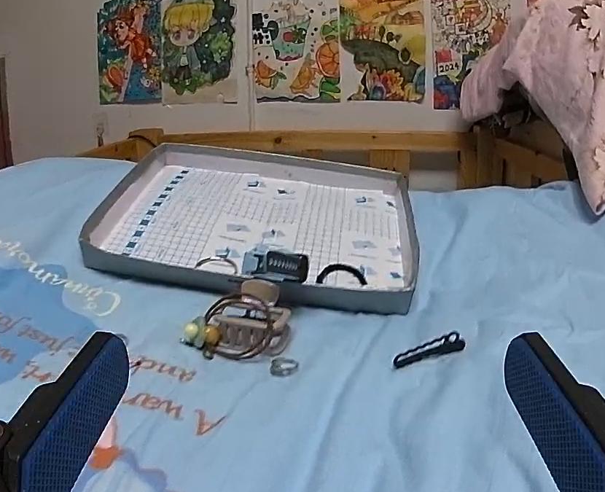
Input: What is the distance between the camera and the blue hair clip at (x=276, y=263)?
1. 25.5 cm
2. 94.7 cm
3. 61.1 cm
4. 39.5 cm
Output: 4
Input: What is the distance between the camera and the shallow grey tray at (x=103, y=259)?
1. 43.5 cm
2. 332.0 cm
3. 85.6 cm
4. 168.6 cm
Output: 1
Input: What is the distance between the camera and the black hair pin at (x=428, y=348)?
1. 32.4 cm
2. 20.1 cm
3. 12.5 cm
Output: 1
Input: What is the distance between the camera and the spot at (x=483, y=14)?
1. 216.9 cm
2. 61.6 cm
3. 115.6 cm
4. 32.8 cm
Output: 3
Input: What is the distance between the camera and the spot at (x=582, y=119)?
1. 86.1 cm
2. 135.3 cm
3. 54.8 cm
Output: 3
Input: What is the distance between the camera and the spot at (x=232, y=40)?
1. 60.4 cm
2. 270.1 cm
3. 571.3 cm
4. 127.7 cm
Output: 4
